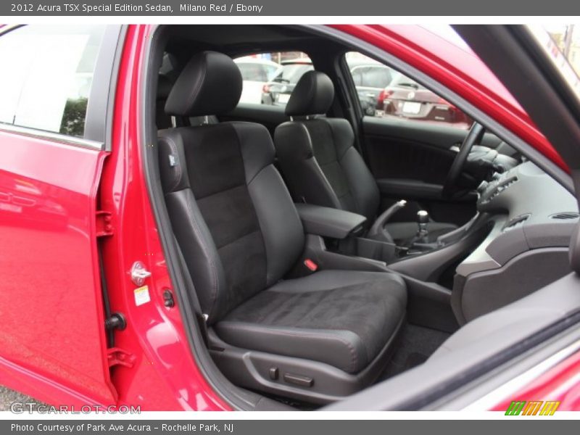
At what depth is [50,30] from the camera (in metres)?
1.70

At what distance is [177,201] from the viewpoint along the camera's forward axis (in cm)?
190

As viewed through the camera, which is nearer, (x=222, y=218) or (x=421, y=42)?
(x=421, y=42)

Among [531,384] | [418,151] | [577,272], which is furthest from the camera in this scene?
[418,151]

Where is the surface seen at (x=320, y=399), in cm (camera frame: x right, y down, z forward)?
(10, 62, 168)

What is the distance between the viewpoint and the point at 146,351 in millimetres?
1573

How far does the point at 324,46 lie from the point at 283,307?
86.6 inches

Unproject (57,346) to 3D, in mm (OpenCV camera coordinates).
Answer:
(-779, 434, 1657)

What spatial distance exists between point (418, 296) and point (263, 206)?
2.90 feet

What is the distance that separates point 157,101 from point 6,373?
1611 millimetres

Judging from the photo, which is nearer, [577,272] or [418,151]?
[577,272]

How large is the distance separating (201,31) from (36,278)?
1504mm

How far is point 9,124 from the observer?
1731 mm

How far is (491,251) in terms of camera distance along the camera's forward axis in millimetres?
1600

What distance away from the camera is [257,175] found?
2.36 m

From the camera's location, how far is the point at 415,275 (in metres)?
2.49

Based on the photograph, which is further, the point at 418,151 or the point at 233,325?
the point at 418,151

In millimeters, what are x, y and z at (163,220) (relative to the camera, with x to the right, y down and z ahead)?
(-410, 11, 1601)

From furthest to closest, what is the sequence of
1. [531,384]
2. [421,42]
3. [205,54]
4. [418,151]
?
[418,151], [205,54], [421,42], [531,384]

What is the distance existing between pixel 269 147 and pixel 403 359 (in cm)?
118

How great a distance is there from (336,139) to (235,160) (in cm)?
134

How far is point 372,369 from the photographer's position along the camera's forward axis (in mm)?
1750

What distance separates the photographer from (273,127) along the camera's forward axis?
3.99 metres
